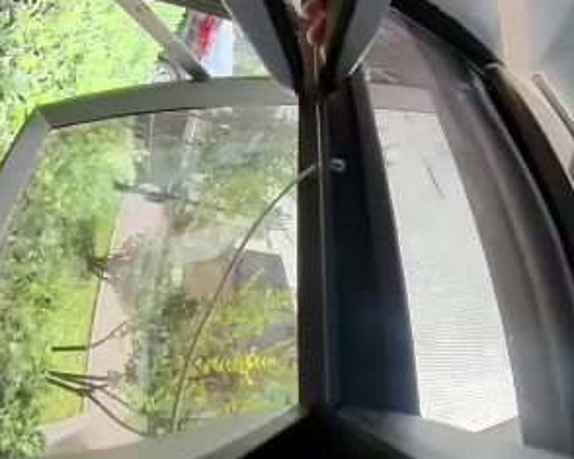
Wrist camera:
> Say whether the point at (315,90) is located less than 42 cm from the camera that shot this. Return a boolean.
True
> Checking: how far is the point at (354,442) from my camera right now in centimeters? A rough figure will do.
8
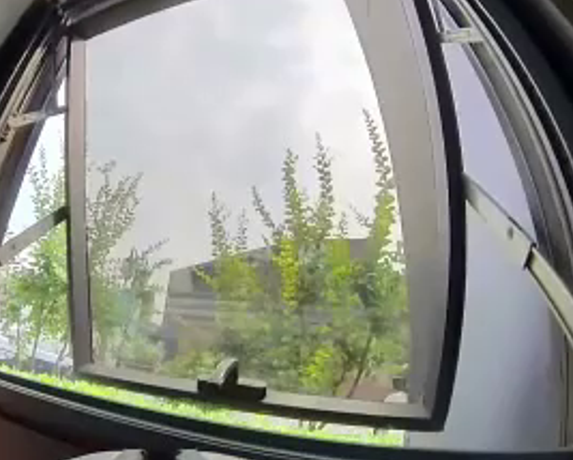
> Say whether the point at (269,203) is located less than 90 cm from the camera that shot this. Return a boolean.
True
> Checking: how far is the point at (183,241) from my camera right now in centimeters? A rough figure will do.
56
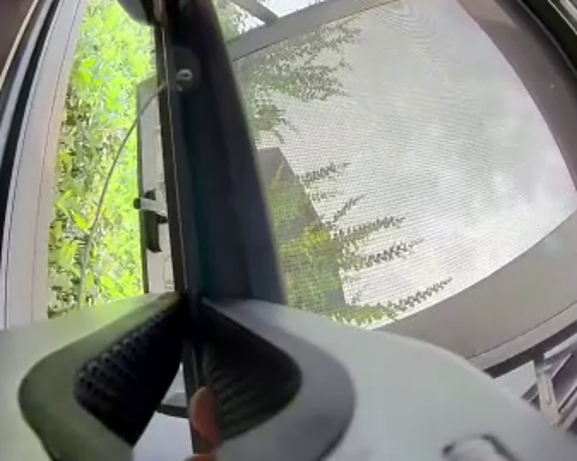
> Say whether the point at (93,155) is located less than 100 cm from the camera that shot this. Return a boolean.
True
> Checking: how far is the point at (242,149) from my camera right now in centimeters? A rough figure will do.
12
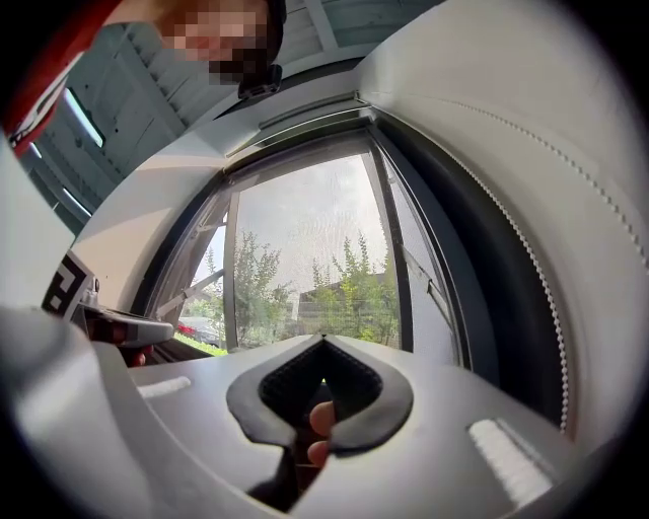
> Say whether the point at (351,121) is located less than 19 cm from the camera that shot this. Return a boolean.
False
> Checking: how far is the point at (323,128) from my camera right now in centimeters? A rough figure will do.
49
